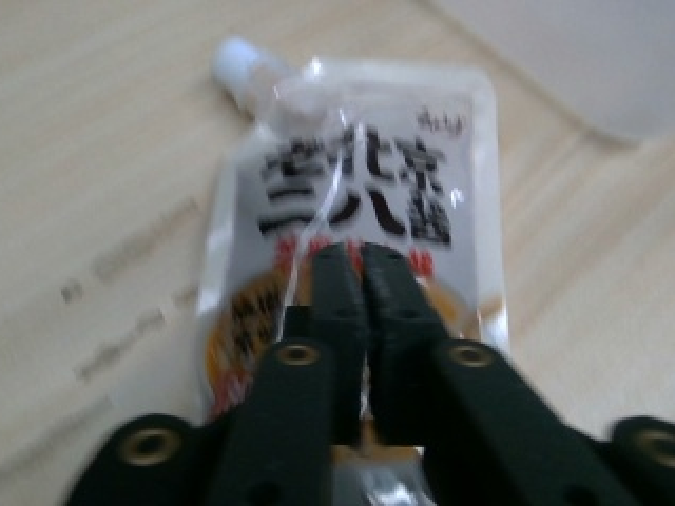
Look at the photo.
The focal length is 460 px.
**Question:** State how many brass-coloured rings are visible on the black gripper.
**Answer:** Four rings

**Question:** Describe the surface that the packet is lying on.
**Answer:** It is lying on a pale surface with a wood-like look.

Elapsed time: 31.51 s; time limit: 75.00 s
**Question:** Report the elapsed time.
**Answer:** The elapsed time is 31.51 s.

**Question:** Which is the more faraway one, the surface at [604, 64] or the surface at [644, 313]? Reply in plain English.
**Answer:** From the camera's viewpoint, the farther of the surface at [604, 64] and the surface at [644, 313] is the surface at [604, 64].

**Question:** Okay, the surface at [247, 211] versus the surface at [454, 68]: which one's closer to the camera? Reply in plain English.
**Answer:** In this photo, of the surface at [247, 211] and the surface at [454, 68], the one closer to the camera is the surface at [247, 211].

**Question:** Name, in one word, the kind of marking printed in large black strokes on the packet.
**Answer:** Characters

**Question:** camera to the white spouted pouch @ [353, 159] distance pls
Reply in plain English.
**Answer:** The depth of the white spouted pouch @ [353, 159] is 5.7 inches.

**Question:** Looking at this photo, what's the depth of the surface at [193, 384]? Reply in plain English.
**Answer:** Along the camera's viewing axis, the surface at [193, 384] is 5.0 inches out.

